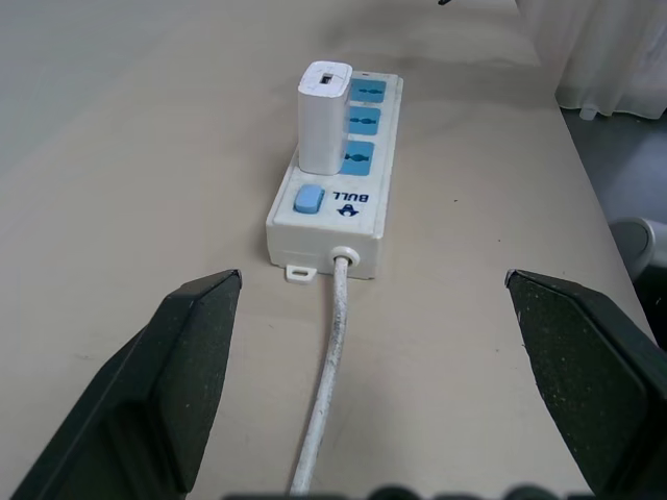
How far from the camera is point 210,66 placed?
1.216 ft

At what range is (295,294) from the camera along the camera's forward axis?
0.20 meters

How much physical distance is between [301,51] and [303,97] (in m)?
0.24

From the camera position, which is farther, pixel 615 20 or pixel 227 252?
pixel 615 20

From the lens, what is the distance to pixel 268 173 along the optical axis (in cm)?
26.8

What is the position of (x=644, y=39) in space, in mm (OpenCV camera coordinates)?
(849, -583, 1107)

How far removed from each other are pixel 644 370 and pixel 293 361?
0.454 ft

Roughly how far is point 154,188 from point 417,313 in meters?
0.18

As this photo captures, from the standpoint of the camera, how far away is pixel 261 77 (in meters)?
0.36

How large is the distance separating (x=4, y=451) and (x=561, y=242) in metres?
0.28

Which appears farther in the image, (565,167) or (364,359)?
(565,167)

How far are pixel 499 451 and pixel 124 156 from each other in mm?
277

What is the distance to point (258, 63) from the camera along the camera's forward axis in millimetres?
375

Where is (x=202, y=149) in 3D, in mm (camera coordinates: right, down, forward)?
(-91, -71, 284)

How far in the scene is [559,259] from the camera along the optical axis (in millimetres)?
224

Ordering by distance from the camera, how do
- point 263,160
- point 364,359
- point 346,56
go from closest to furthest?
point 364,359
point 263,160
point 346,56

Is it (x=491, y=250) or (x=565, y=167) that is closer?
(x=491, y=250)

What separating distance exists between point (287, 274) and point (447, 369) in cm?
8.9

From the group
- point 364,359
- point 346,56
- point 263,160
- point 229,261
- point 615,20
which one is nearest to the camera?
point 364,359

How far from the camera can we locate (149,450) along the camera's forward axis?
0.208 ft

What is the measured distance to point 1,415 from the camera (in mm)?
164

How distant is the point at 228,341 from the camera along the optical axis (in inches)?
3.62

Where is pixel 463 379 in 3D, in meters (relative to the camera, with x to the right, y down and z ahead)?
(0.056, 0.055, 0.176)
